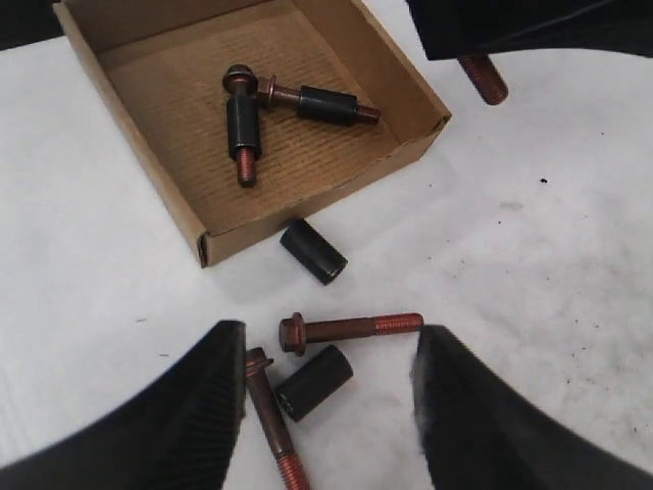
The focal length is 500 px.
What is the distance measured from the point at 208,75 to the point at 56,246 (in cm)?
13.2

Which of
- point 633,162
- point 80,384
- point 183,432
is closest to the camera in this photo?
point 183,432

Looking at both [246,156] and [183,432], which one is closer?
[183,432]

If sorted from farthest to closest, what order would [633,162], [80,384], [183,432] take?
[633,162] > [80,384] > [183,432]

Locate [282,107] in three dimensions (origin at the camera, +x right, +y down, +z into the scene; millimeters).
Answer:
(-28, -71, 308)

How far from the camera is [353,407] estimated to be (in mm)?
241

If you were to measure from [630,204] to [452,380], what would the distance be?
293 mm

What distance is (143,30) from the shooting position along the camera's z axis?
12.09 inches

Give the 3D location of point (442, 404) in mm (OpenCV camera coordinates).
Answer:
(23, 36, 101)

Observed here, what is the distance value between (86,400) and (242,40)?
22.6cm

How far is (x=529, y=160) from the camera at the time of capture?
0.328m

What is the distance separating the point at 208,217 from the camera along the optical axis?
10.52 inches

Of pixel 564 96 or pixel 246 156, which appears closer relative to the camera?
pixel 246 156

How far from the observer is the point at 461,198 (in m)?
0.305

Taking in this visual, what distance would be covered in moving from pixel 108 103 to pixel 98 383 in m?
0.130

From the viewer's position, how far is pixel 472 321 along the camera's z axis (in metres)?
0.272

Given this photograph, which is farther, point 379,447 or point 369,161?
point 369,161

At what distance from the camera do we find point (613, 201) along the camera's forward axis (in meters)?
0.327

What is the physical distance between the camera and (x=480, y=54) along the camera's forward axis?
165 millimetres

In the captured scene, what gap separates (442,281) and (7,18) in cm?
29.6

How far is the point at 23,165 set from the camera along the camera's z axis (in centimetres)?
26.2

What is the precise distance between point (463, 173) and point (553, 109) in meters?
0.094

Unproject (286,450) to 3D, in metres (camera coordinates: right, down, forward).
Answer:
(-0.018, 0.099, 0.220)
